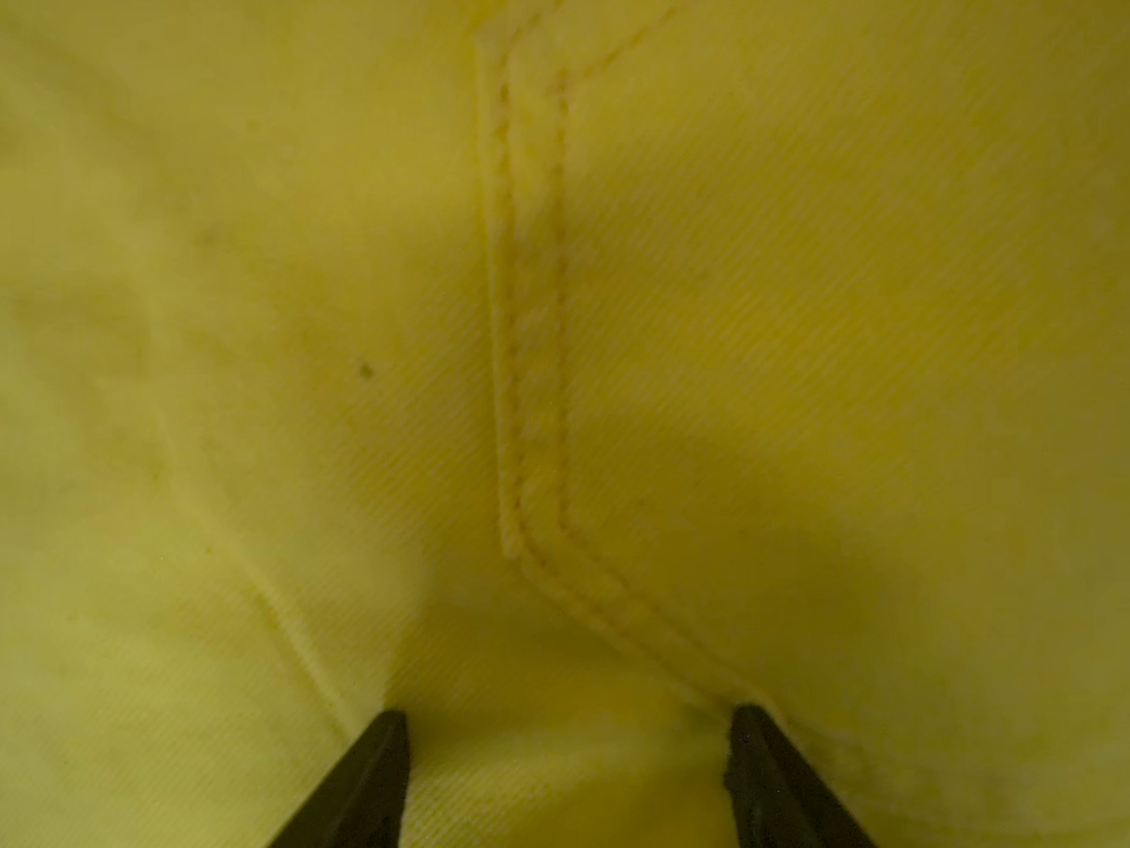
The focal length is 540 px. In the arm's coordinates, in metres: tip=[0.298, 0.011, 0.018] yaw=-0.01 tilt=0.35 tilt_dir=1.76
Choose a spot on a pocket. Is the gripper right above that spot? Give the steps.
Pocket: pixel (910, 302)
Going straight down, the gripper lands at: (563, 743)
Offset right in the image ≈ 0.052 m
Offset up in the image ≈ 0.071 m
Image right, in the arm's axes = (cos(yaw), sin(yaw)) = (cos(-0.01), sin(-0.01)) = (1.000, -0.010)
Image up, in the arm's axes = (-sin(yaw), cos(yaw)) = (0.010, 1.000)
Move = offset right · image right + offset up · image up = 0.052 · (1.000, -0.010) + 0.071 · (0.010, 1.000) = (0.053, 0.070) m
New position = tip + move = (0.298, 0.011) + (0.053, 0.070) = (0.351, 0.081) m
Length of the move = √(0.053² + 0.070²) = 0.088 m
Lined up (within 0.02 m)? 0.088 ≥ 0.02, so no
